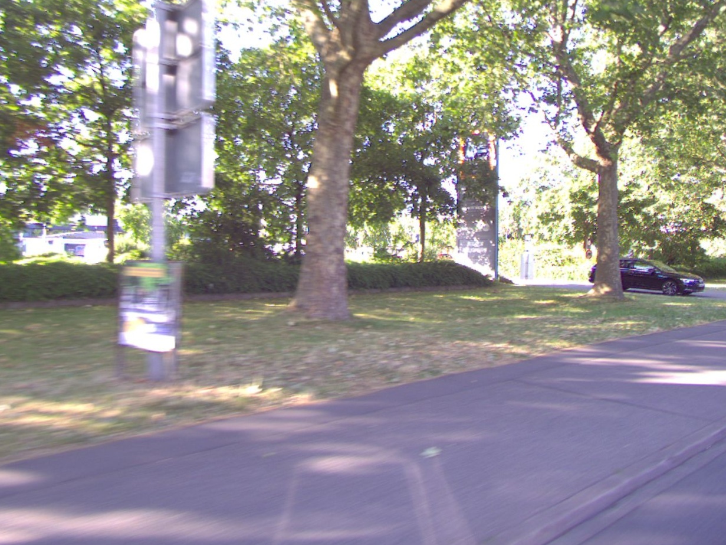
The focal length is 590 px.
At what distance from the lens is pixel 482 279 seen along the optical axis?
27230mm

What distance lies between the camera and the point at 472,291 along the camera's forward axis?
21427 mm

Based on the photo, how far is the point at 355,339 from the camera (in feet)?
29.0

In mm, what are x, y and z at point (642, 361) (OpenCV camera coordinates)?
(3948, 1209, 8643)

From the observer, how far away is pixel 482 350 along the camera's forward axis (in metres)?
8.57

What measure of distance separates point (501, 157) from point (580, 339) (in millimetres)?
19973

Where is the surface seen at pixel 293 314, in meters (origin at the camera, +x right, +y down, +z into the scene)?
(-1.30, 0.74, 10.84)

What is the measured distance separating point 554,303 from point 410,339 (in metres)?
11.4

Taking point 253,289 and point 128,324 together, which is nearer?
point 128,324

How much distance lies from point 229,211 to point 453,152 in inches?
494

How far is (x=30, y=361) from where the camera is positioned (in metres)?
7.01

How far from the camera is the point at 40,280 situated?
14.1 meters

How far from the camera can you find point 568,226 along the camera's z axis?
3695 centimetres

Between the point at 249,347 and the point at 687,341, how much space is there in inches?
302

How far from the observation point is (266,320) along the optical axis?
10651mm

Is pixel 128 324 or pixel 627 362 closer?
pixel 128 324

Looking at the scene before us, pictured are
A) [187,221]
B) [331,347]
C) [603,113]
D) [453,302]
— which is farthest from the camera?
[187,221]

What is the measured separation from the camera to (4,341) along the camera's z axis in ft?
28.2

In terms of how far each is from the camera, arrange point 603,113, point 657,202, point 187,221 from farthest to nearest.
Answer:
point 657,202
point 187,221
point 603,113

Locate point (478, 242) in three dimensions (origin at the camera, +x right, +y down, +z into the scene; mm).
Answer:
(5662, -1443, 29502)

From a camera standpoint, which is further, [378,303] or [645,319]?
[378,303]

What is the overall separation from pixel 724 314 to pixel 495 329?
26.9ft

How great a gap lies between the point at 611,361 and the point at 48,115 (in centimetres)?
1566
